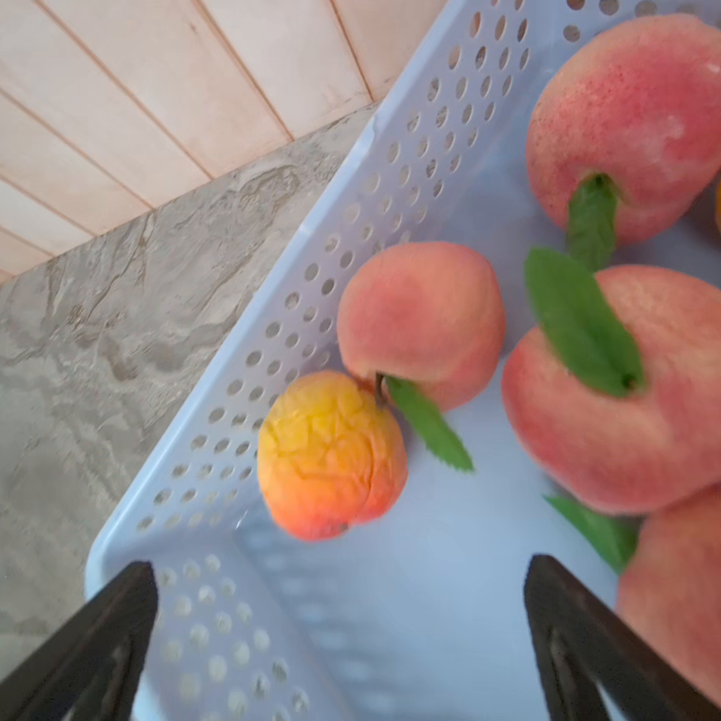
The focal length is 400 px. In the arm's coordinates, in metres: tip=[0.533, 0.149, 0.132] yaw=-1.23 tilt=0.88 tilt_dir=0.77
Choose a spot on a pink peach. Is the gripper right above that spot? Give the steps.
Pink peach: pixel (647, 106)
Spot straight below the gripper: (444, 542)
Gap right in the picture ≈ 0.092 m
Gap up in the picture ≈ 0.132 m
Picture right, in the arm's axes = (cos(yaw), sin(yaw)) = (cos(-1.23), sin(-1.23)) = (0.334, -0.942)
Picture up, in the arm's axes = (-sin(yaw), cos(yaw)) = (0.942, 0.334)
Move = gap right × picture right + gap up × picture up = 0.092 × (0.334, -0.942) + 0.132 × (0.942, 0.334) = (0.155, -0.043) m
New position = tip + move = (0.533, 0.149) + (0.155, -0.043) = (0.688, 0.106) m
Distance to move = √(0.155² + (-0.043)²) = 0.161 m
Lined up (within 0.02 m)? 0.161 ≥ 0.02, so no
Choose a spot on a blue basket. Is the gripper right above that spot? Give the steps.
Blue basket: pixel (375, 624)
Spot straight below the gripper: (444, 542)
Gap right in the picture ≈ -0.037 m
Gap up in the picture ≈ -0.036 m
Picture right, in the arm's axes = (cos(yaw), sin(yaw)) = (cos(-1.23), sin(-1.23)) = (0.334, -0.942)
Picture up, in the arm's axes = (-sin(yaw), cos(yaw)) = (0.942, 0.334)
Move = gap right × picture right + gap up × picture up = -0.037 × (0.334, -0.942) + (-0.036) × (0.942, 0.334) = (-0.046, 0.023) m
New position = tip + move = (0.533, 0.149) + (-0.046, 0.023) = (0.487, 0.172) m
Distance to move = √((-0.046)² + 0.023²) = 0.051 m
Lined up (within 0.02 m)? 0.051 ≥ 0.02, so no
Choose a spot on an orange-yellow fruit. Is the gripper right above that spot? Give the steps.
Orange-yellow fruit: pixel (331, 446)
Spot straight below the gripper: (444, 542)
Gap right in the picture ≈ -0.028 m
Gap up in the picture ≈ 0.037 m
Picture right, in the arm's axes = (cos(yaw), sin(yaw)) = (cos(-1.23), sin(-1.23)) = (0.334, -0.942)
Picture up, in the arm's axes = (-sin(yaw), cos(yaw)) = (0.942, 0.334)
Move = gap right × picture right + gap up × picture up = -0.028 × (0.334, -0.942) + 0.037 × (0.942, 0.334) = (0.026, 0.039) m
New position = tip + move = (0.533, 0.149) + (0.026, 0.039) = (0.559, 0.188) m
Distance to move = √(0.026² + 0.039²) = 0.047 m
Lined up (within 0.02 m)? 0.047 ≥ 0.02, so no
